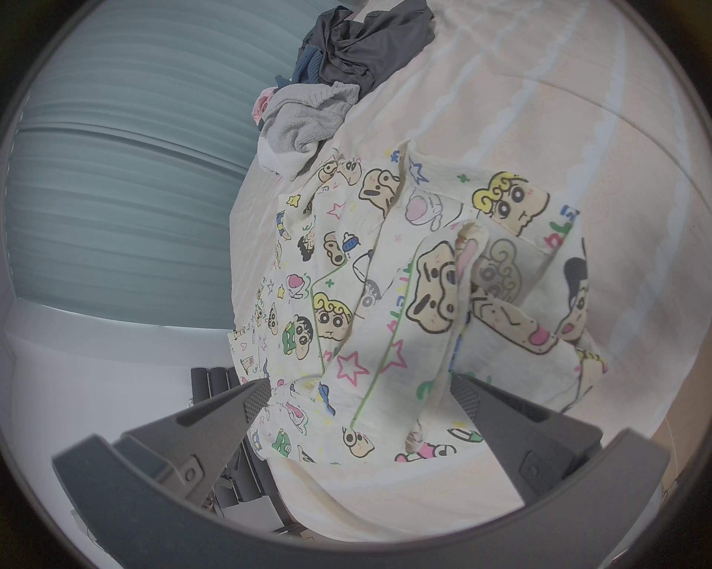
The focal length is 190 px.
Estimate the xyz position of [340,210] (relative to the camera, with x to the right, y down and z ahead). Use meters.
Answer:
(-0.017, -0.086, 0.214)

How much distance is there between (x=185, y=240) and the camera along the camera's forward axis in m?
1.179

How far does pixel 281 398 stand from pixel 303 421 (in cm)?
5.9

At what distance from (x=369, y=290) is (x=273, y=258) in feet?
0.837

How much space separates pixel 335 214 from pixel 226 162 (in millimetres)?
1371

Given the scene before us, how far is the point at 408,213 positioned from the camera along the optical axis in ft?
0.504

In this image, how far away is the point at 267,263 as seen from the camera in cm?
38.2

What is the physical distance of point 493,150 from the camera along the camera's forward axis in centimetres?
11.0

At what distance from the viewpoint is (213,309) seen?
1.668m

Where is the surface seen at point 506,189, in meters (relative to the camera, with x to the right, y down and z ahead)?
(0.085, -0.054, 0.084)

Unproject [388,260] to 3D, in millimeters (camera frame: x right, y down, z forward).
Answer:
(29, -21, 163)

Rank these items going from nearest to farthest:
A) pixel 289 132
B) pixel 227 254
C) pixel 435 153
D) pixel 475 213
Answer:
1. pixel 475 213
2. pixel 435 153
3. pixel 289 132
4. pixel 227 254

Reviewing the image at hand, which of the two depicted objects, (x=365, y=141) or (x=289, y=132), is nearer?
(x=365, y=141)

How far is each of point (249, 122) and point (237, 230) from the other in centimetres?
86.2

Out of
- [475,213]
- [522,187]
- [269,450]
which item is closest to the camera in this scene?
[522,187]

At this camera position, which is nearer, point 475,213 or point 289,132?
point 475,213

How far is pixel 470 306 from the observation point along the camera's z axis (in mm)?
100

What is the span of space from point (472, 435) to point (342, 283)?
0.157 m

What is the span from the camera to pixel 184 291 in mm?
1387

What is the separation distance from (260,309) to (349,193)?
29.7 cm

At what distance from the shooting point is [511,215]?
8.6 cm

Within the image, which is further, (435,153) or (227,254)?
(227,254)

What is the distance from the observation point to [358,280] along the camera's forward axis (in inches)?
7.00
